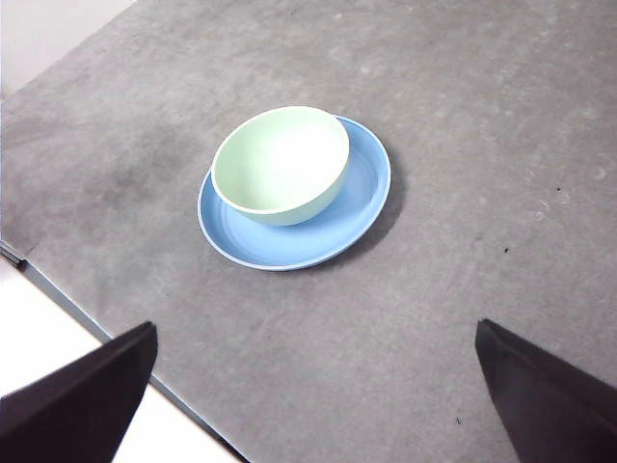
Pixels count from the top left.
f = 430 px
Input: As the picture shows it, must the bowl at pixel <280, 168> be moved right or left so that it lines up with the unmoving gripper?
Output: Right
Input: Where is the bowl at pixel <280, 168> vertically in the frame compared to the blue plate at pixel <260, 246>, up or down?
Output: Up
Input: Does the blue plate at pixel <260, 246> lie to the right of the gripper in the frame? Write 1 for yes and 0 for no.
Output: 0
